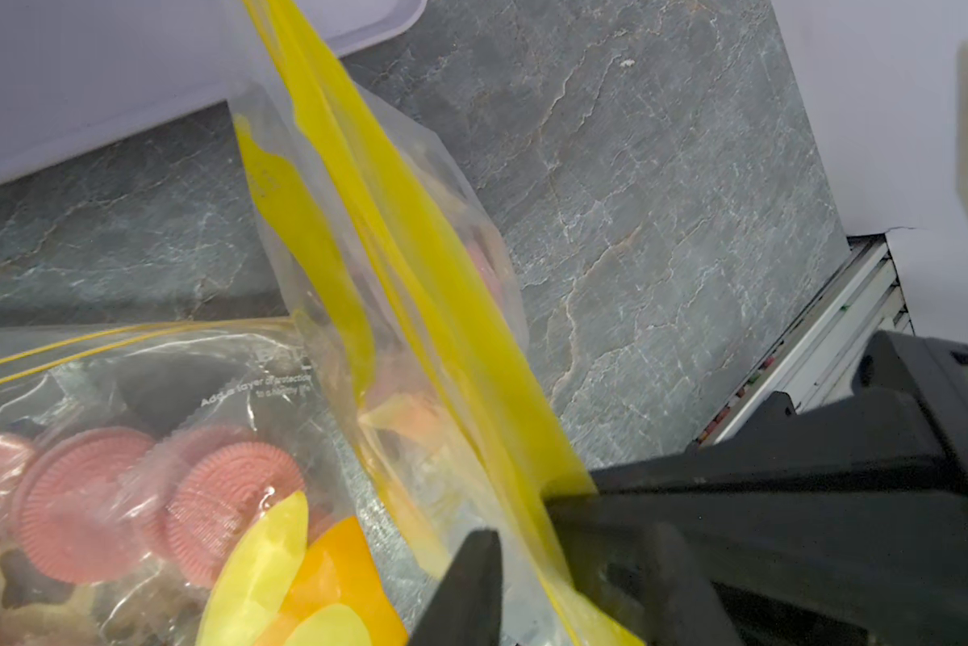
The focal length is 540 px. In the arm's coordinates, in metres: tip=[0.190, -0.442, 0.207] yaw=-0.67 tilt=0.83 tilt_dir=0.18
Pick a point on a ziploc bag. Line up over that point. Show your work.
Ziploc bag: at (73, 543)
Spot straight below the gripper: (324, 418)
Offset right in the picture ≈ -0.079 m
Offset up in the picture ≈ -0.026 m
Picture right, in the arm's axes = (cos(yaw), sin(yaw)) = (cos(-0.67), sin(-0.67)) = (0.784, -0.621)
Picture up, in the arm's axes = (-sin(yaw), cos(yaw)) = (0.621, 0.784)
Move = offset right * picture right + offset up * picture up = -0.079 * (0.784, -0.621) + (-0.026) * (0.621, 0.784) = (-0.078, 0.029) m
New position = tip + move = (0.190, -0.442) + (-0.078, 0.029) = (0.112, -0.413) m
Distance to move = sqrt((-0.078)^2 + 0.029^2) = 0.083 m
Lined up already (within 0.02 m)? 0.083 >= 0.02, so no
